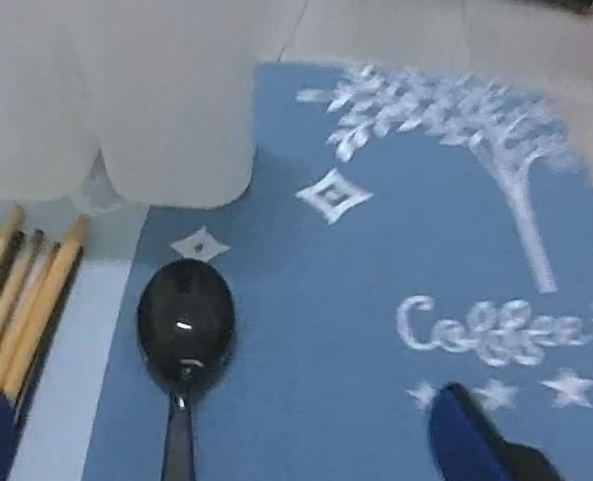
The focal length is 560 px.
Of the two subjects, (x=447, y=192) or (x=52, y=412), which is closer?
(x=52, y=412)

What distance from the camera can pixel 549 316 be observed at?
0.700 feet

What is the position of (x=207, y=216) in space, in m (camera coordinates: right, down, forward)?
(-0.039, -0.011, 0.244)

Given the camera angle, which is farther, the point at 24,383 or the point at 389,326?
the point at 389,326

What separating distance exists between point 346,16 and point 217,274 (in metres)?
1.525

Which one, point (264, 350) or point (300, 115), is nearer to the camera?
point (264, 350)

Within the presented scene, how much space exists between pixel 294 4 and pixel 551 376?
5.286 feet

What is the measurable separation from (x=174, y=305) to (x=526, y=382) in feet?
0.435

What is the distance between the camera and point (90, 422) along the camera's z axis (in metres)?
0.174

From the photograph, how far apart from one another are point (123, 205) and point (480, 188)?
170 millimetres

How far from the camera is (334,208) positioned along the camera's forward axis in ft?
0.819

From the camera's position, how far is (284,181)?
0.261 meters

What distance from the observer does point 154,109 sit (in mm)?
206

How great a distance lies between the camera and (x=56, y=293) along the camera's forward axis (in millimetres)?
205

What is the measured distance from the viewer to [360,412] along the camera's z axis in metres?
0.184

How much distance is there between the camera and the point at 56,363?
7.44 inches

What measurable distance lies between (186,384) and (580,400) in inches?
5.74

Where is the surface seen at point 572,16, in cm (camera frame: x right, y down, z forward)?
(101.4, -79.0, 173.2)

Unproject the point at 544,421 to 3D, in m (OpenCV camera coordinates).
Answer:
(0.092, 0.064, 0.182)

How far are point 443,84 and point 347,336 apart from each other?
0.629 feet

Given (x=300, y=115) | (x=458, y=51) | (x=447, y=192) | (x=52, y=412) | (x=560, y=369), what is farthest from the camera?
(x=458, y=51)

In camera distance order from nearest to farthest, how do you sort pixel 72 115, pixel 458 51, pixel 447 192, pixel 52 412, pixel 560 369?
pixel 52 412
pixel 560 369
pixel 72 115
pixel 447 192
pixel 458 51

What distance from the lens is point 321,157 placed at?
10.77 inches
